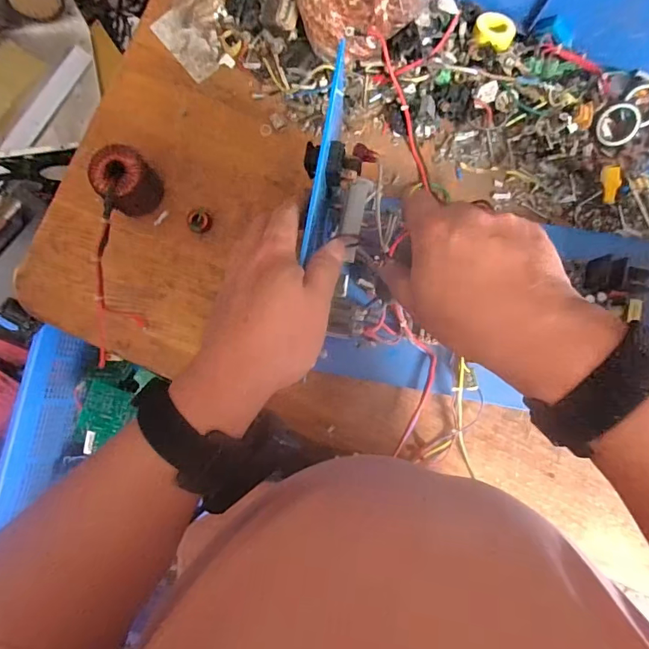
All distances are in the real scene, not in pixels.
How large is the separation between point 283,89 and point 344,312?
1.008ft

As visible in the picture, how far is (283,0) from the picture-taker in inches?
21.44

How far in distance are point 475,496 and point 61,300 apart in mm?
540

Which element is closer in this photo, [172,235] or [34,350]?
[172,235]

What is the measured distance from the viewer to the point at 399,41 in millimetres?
535

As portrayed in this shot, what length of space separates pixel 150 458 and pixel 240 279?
0.354 feet

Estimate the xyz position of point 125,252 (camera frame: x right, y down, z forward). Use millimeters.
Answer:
(-244, -88, 556)

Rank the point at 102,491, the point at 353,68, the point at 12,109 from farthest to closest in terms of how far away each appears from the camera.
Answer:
the point at 12,109
the point at 353,68
the point at 102,491

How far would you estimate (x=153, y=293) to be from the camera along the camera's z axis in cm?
56.3

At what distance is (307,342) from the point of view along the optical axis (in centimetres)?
26.0

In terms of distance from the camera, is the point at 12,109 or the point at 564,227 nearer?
the point at 564,227

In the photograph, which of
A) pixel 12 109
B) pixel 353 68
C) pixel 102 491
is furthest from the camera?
pixel 12 109

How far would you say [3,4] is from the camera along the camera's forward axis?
0.830 m

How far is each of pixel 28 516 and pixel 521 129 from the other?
0.617 metres

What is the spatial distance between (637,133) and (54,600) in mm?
705

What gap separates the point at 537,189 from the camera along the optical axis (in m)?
0.572

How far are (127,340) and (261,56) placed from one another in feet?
1.288

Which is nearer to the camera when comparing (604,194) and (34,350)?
(604,194)

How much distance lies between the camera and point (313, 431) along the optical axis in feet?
1.778

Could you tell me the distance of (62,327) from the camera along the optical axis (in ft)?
1.894

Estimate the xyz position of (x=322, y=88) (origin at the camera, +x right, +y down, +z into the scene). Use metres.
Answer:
(-0.003, -0.291, 0.571)

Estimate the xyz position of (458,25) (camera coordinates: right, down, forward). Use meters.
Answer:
(0.153, -0.342, 0.533)

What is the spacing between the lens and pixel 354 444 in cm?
55.8
